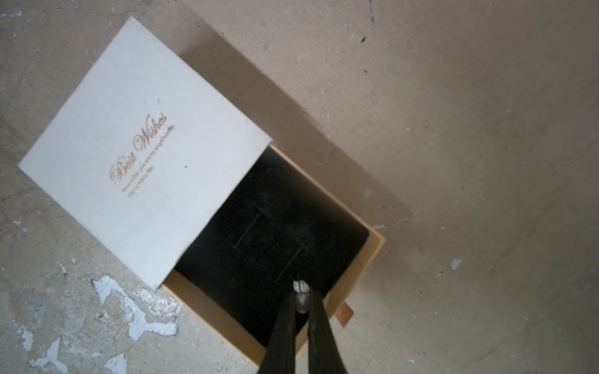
### What distance is there between the spot at (x=62, y=259) and the spot at (x=488, y=24)? I need it in metres. Number only.
0.317

### I want to know how far the spot at (x=425, y=150) is from the spot at (x=165, y=104). I need it in metres. Number only.
0.153

### does the camera sit more than 0.2 metres from the spot at (x=199, y=19)
No.

### Estimate the depth separation of the spot at (x=202, y=52) relative to the spot at (x=165, y=104). I need it in metres. Number only.
0.036

### Using depth, how far is the spot at (x=202, y=52) from the spot at (x=199, y=19)? I need it in metres. Number only.
0.020

### Report the depth value at the spot at (x=425, y=150). I need it in metres. Number only.
0.137

